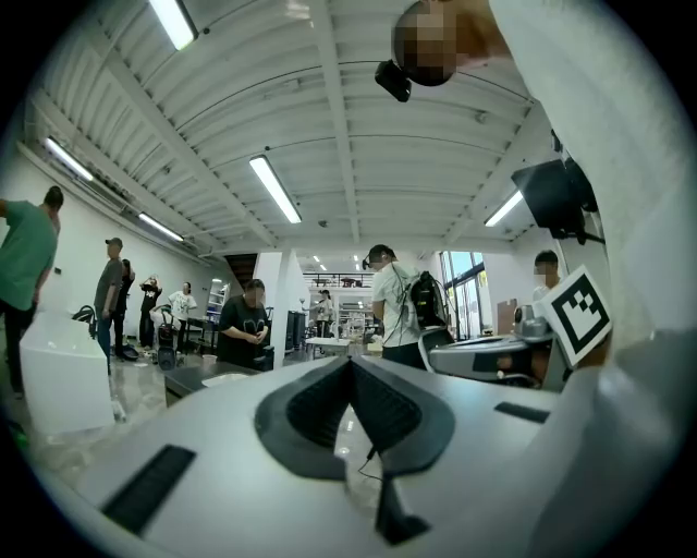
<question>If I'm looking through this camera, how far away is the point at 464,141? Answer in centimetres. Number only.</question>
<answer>118.8</answer>
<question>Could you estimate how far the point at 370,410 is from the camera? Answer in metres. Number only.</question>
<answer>0.079</answer>
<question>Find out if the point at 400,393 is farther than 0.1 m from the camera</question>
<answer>No</answer>
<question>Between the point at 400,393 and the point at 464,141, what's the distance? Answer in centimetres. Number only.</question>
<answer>218.4</answer>
